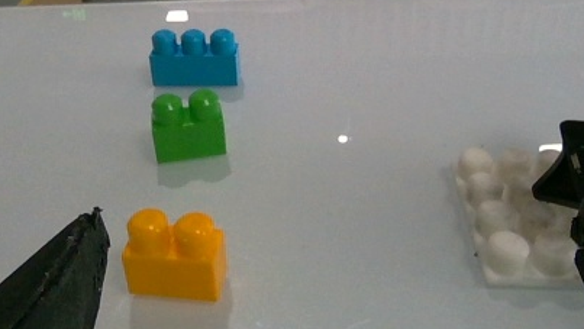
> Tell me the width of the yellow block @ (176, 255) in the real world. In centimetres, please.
approximately 6.9 centimetres
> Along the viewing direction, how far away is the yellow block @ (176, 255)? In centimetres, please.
approximately 38.1 centimetres
